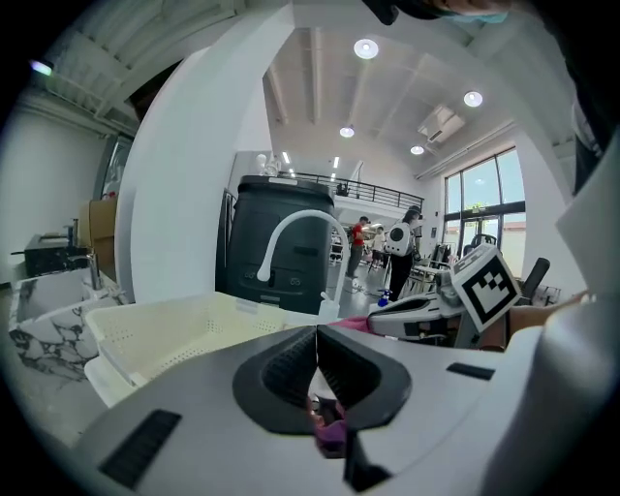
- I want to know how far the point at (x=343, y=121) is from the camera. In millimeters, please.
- The depth is 4325 mm.
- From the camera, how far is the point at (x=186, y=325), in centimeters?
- The depth is 28.0 cm.
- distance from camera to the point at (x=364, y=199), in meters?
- Somewhere near 5.552 m.
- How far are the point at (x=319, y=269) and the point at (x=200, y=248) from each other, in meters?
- ~0.523 m
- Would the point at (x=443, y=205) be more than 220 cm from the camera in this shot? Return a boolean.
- true
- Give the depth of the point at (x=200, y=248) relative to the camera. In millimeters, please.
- Roughly 434 mm from the viewpoint.
